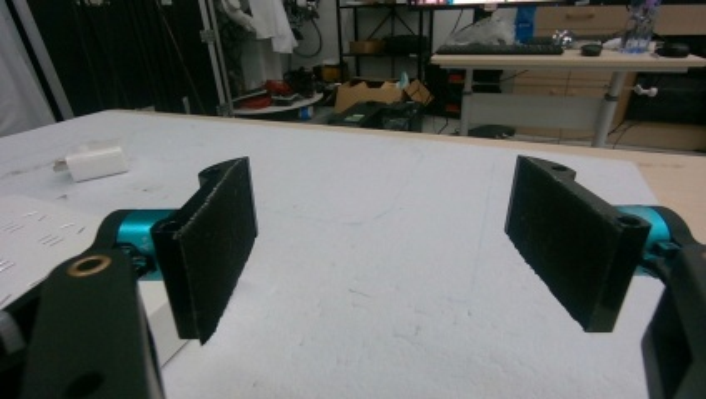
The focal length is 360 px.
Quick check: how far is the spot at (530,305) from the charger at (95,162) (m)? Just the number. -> 0.413
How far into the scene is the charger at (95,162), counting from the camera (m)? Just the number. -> 0.371
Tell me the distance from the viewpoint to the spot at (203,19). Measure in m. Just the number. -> 2.229
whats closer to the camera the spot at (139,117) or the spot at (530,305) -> spot at (530,305)
